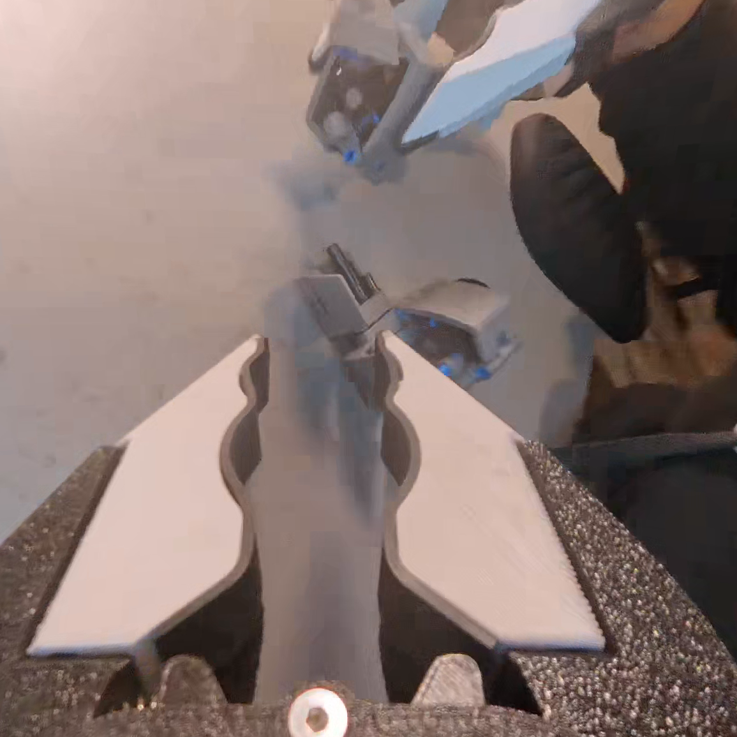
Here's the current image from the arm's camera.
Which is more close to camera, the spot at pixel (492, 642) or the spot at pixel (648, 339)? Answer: spot at pixel (492, 642)
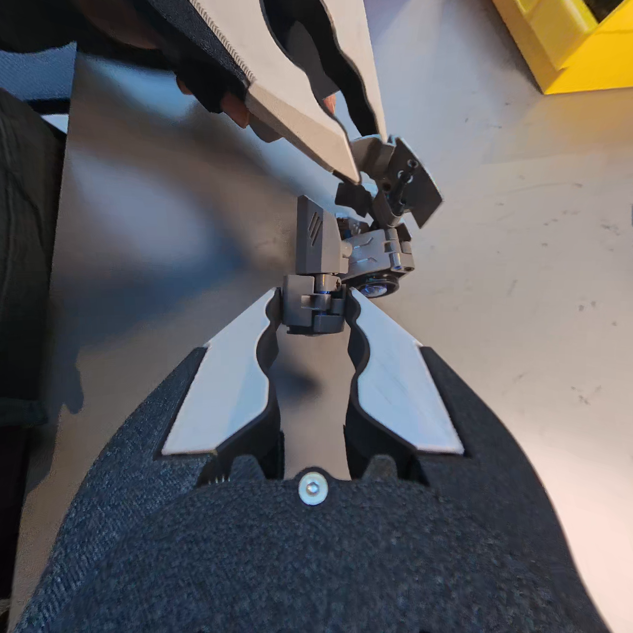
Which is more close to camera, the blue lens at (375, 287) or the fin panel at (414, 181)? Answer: fin panel
